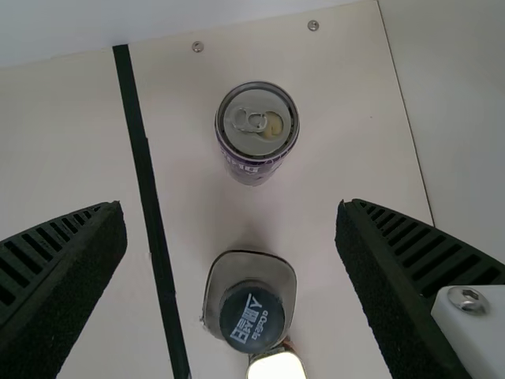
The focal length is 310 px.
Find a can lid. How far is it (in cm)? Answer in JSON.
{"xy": [256, 120], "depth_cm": 20.2}
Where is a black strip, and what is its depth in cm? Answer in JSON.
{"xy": [163, 278], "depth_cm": 33.8}
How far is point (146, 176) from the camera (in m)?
0.346
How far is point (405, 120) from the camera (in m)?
0.360
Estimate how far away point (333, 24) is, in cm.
36.7
